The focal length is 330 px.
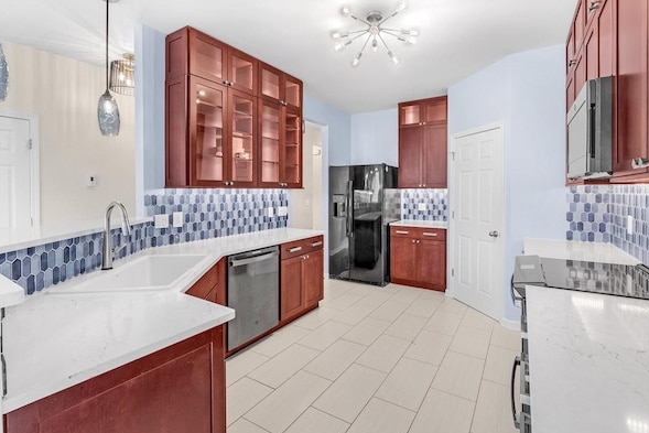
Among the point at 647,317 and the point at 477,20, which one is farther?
the point at 477,20

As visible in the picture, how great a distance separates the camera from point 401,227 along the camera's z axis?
4.62 m

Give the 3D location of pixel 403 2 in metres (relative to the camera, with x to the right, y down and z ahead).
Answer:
(0.53, -1.43, 2.16)

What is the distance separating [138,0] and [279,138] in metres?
1.64

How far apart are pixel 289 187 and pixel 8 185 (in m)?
2.59

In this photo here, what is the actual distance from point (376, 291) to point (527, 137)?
2.53 metres

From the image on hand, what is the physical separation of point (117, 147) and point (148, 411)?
3.58 meters

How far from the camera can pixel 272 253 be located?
3045 mm

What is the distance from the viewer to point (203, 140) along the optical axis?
278 centimetres

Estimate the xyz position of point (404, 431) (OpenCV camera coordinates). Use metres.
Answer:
(0.46, 1.22, 1.90)

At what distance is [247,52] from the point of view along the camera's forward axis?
10.2 feet

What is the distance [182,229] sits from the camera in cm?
293

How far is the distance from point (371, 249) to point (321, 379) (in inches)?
97.5

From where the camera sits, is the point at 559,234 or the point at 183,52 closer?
the point at 183,52

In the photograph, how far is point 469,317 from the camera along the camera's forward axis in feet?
11.6

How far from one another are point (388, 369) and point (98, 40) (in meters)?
3.72

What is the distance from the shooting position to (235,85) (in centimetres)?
298

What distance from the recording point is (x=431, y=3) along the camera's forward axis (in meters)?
2.29

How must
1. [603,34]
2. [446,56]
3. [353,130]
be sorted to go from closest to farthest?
[603,34] < [446,56] < [353,130]

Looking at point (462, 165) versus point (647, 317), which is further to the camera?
point (462, 165)

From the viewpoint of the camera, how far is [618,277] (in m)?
1.85

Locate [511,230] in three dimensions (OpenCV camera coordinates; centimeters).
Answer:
(186, 14, 325)

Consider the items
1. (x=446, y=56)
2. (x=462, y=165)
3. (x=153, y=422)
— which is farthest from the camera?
(x=462, y=165)
